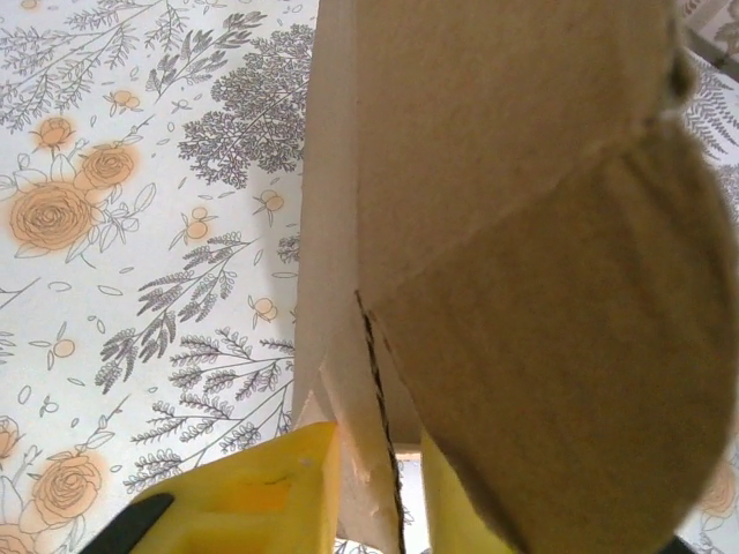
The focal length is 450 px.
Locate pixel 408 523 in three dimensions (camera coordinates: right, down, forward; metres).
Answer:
(0.017, 0.122, 0.223)

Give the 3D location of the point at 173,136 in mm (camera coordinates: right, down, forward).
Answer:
(-125, -88, 280)

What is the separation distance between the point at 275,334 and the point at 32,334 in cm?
11.9

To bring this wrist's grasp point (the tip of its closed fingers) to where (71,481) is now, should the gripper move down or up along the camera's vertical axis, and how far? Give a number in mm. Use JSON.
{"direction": "down", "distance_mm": 59}

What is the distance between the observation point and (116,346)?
22.8 centimetres

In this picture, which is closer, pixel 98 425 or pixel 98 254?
pixel 98 425

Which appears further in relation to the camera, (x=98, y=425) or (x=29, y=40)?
(x=29, y=40)

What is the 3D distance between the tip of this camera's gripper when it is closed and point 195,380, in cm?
16.5

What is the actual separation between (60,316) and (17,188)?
3.25 inches

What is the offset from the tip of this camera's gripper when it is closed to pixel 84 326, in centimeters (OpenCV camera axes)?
(-15.0, -1.0, 13.5)

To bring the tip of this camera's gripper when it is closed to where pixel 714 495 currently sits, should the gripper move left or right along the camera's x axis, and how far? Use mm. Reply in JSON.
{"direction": "right", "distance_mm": 194}

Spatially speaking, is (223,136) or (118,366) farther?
(223,136)

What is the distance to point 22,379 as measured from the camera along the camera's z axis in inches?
8.44

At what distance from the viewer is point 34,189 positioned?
25.0cm

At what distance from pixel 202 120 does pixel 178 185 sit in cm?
5.0

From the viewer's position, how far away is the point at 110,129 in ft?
0.90

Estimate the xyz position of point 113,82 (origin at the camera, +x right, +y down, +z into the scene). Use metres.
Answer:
(-0.167, -0.126, 0.286)

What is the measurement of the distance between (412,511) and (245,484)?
0.18m

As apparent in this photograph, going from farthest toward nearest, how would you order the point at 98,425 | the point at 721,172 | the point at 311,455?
the point at 721,172 > the point at 98,425 > the point at 311,455

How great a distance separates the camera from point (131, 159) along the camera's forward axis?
0.27m

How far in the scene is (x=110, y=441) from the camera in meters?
0.21

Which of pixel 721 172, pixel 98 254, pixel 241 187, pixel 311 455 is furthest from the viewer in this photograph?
pixel 721 172

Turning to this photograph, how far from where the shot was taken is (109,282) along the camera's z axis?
239 millimetres

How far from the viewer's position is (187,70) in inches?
11.82

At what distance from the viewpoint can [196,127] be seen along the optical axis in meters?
0.28

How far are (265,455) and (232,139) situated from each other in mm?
253

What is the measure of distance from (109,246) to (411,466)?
0.663 ft
